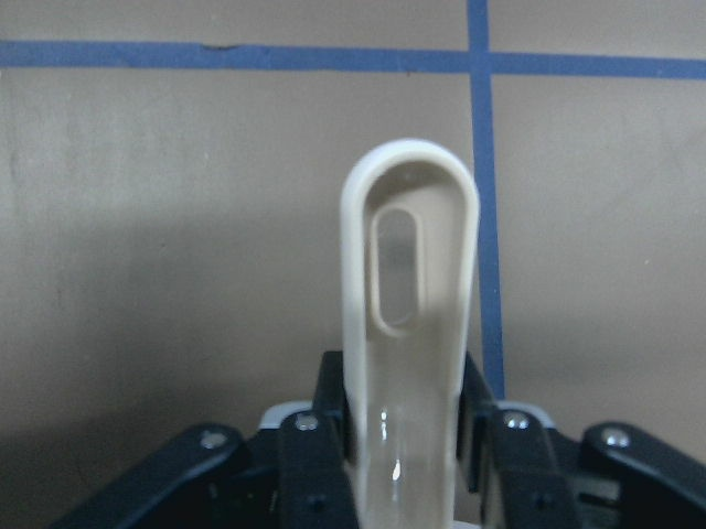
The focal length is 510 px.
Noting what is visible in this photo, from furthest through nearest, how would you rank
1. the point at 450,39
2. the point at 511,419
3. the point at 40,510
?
the point at 450,39, the point at 40,510, the point at 511,419

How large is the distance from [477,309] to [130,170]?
0.15 meters

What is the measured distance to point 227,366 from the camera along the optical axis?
0.20m

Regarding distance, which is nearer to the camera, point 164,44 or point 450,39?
point 164,44

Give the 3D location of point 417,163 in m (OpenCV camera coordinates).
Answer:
(0.015, -0.025, 0.128)

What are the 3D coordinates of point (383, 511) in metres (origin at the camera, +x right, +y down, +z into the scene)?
(0.008, 0.076, 0.155)

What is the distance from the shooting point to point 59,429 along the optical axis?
191 millimetres

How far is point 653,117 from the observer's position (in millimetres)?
239

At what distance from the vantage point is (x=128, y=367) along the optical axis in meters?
0.20

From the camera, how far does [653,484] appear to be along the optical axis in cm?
9.5

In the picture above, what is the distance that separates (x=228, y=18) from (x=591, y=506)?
0.21 metres

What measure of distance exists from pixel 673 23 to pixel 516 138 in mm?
101

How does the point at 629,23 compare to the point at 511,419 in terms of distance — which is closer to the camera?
the point at 511,419

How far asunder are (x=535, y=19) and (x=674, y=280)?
5.38 inches

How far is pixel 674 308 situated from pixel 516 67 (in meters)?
0.13

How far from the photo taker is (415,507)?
154 mm

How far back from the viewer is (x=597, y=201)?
0.23 m

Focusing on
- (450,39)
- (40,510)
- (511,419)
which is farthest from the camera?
(450,39)

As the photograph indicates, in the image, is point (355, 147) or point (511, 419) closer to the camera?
point (511, 419)

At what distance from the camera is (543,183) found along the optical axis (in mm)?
228

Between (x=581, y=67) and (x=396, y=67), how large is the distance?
8.7 centimetres

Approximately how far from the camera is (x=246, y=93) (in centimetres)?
20.6

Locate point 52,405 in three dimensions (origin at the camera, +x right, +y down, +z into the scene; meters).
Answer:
(-0.115, 0.053, 0.191)
